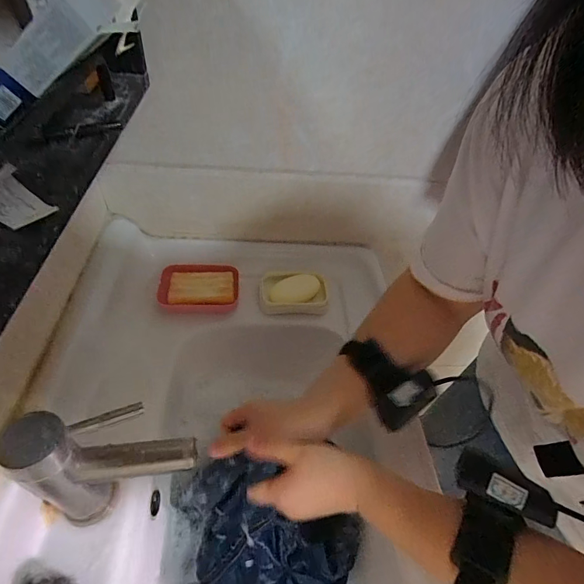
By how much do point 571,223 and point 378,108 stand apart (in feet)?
1.17

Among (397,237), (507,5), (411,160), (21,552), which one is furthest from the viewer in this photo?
(397,237)

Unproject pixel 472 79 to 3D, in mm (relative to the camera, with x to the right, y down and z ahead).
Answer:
(242, -285, 470)

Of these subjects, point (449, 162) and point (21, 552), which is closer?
point (21, 552)

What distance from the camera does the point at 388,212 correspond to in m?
0.63

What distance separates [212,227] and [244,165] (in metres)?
0.14

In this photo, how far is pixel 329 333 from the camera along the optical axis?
0.61 meters

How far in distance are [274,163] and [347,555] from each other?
54.0cm

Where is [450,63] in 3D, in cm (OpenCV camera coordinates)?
(20.5, -29.5, 45.4)

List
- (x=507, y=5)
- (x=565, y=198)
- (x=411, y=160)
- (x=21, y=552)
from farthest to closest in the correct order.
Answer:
1. (x=411, y=160)
2. (x=507, y=5)
3. (x=21, y=552)
4. (x=565, y=198)

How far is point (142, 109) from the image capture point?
0.46 metres

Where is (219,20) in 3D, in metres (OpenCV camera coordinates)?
(-0.089, -0.336, 0.435)

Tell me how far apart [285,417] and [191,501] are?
17.7 centimetres

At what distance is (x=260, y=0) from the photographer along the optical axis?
0.46m

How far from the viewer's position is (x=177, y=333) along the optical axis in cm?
55.8

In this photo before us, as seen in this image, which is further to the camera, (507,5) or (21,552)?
(507,5)

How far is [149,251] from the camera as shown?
64.1 centimetres

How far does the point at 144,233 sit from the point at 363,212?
394 millimetres

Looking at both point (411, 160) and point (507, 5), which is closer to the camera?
point (507, 5)

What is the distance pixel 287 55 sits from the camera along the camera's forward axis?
1.507 ft

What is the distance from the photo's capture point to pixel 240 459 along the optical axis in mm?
368

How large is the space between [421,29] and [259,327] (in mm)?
464

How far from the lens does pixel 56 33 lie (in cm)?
25.9
